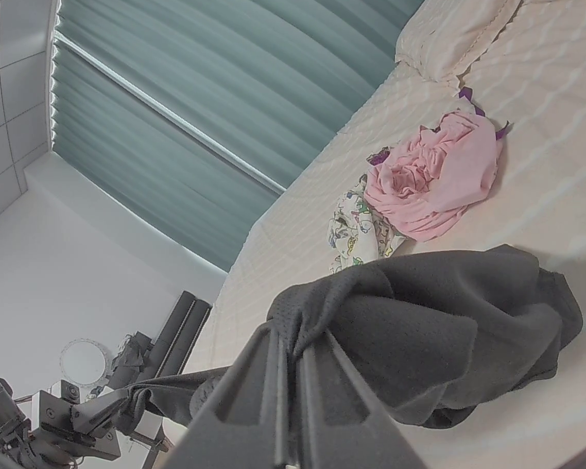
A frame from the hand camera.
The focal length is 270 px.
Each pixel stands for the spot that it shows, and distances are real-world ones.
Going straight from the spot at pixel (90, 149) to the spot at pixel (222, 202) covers 64 inches.
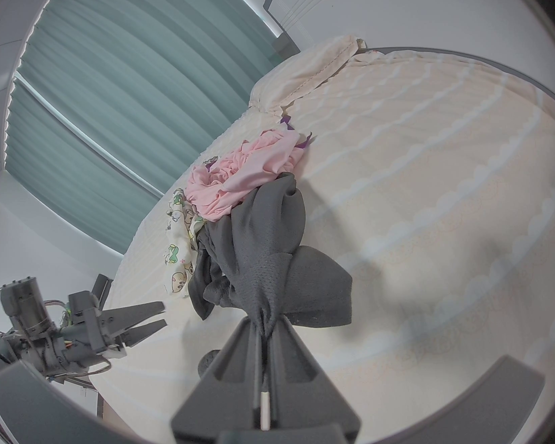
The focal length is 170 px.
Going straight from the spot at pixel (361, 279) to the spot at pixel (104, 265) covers 126 inches.
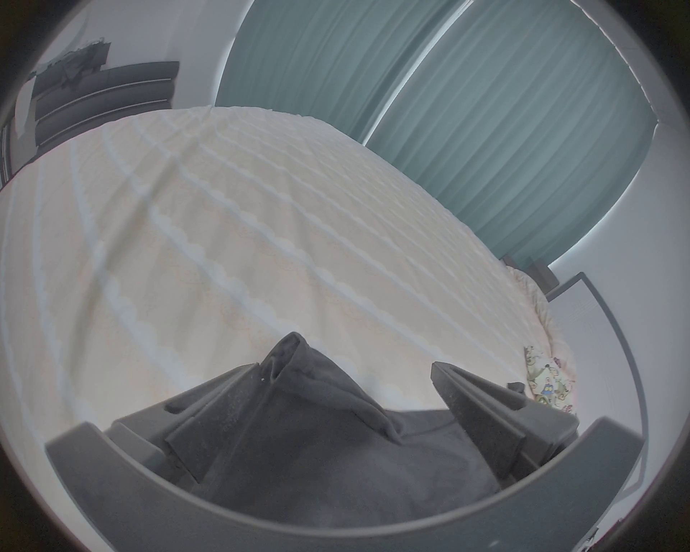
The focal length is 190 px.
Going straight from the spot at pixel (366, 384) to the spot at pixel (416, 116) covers 56 inches.
